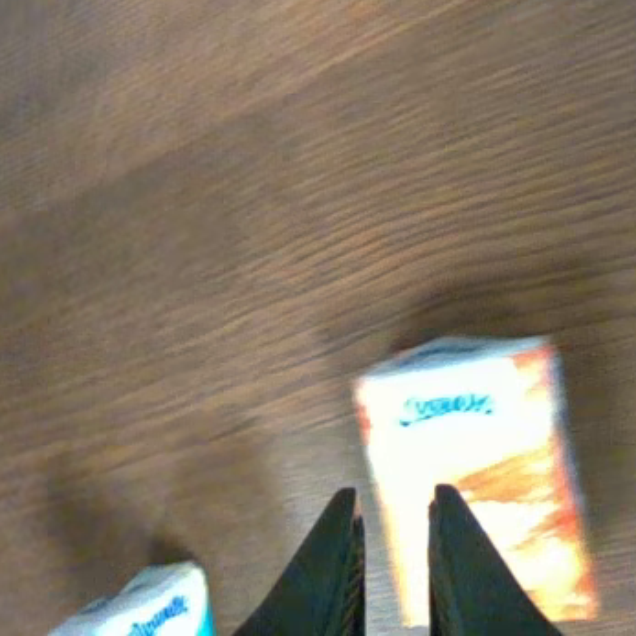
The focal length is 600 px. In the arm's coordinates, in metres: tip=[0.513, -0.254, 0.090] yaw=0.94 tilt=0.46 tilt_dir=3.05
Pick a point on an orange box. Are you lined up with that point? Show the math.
Orange box: pixel (459, 404)
Spot straight below the gripper: (456, 420)
Gap right in the picture ≈ 0.001 m
Gap up in the picture ≈ 0.004 m
Picture right, in the arm's axes = (cos(yaw), sin(yaw)) = (cos(0.94), sin(0.94)) = (0.590, 0.808)
Picture up, in the arm's axes = (-sin(yaw), cos(yaw)) = (-0.808, 0.590)
Move = gap right × picture right + gap up × picture up = 0.001 × (0.590, 0.808) + 0.004 × (-0.808, 0.590) = (-0.003, 0.003) m
Goal = tip + move = (0.513, -0.254) + (-0.003, 0.003) = (0.510, -0.251) m
Distance to move = √((-0.003)² + 0.003²) = 0.004 m
Lined up (within 0.02 m)? 0.004 < 0.02, so yes
